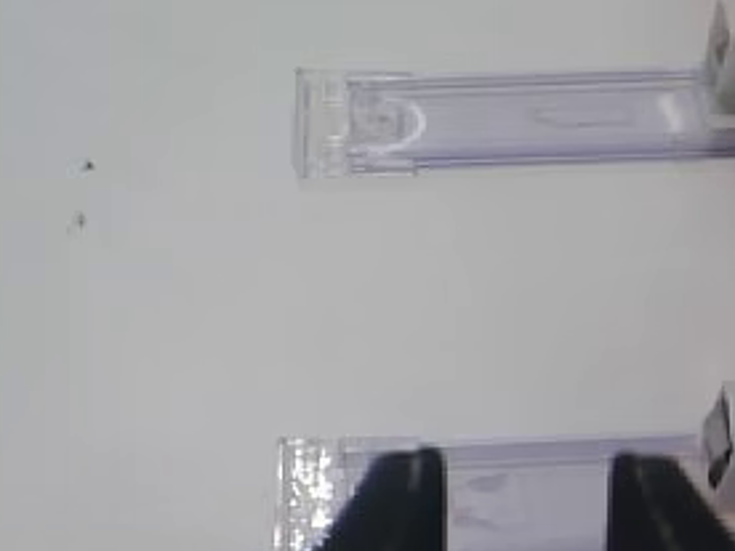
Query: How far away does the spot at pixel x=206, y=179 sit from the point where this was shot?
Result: 38.8 centimetres
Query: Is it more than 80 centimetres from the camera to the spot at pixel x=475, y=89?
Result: nope
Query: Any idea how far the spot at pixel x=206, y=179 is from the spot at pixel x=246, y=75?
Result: 4.0 centimetres
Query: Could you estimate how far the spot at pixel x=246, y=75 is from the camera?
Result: 40.8 centimetres
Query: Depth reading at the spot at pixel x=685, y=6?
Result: 40.2 centimetres
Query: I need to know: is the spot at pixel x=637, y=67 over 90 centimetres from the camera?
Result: nope
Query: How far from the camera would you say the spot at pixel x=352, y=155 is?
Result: 38.5 centimetres
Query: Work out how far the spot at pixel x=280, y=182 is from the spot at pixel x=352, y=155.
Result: 2.2 centimetres
